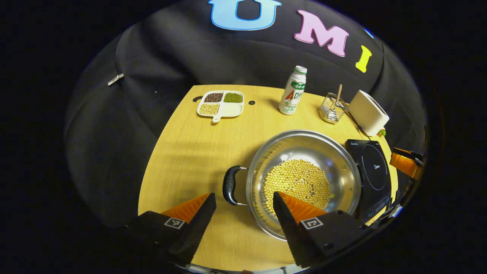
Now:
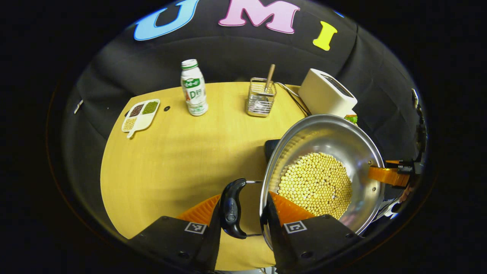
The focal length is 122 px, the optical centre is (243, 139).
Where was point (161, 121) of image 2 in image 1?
[250, 113]
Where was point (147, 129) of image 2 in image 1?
[236, 117]
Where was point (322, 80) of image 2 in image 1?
[368, 100]
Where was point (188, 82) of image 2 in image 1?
[299, 85]
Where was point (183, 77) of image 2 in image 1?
[295, 79]
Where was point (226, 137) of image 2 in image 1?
hidden
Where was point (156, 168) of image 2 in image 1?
hidden
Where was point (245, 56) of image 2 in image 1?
[310, 70]
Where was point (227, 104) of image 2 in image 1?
[306, 110]
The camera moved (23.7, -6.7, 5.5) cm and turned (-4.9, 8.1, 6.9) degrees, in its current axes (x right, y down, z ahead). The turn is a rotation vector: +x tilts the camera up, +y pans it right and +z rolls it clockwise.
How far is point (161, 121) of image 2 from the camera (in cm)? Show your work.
Same point in image 1: (250, 113)
Lens distortion: too large to triangulate
Depth ≈ 34.7 cm
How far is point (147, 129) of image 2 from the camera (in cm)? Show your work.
Same point in image 1: (236, 117)
Lens distortion: too large to triangulate
Depth ≈ 32.4 cm
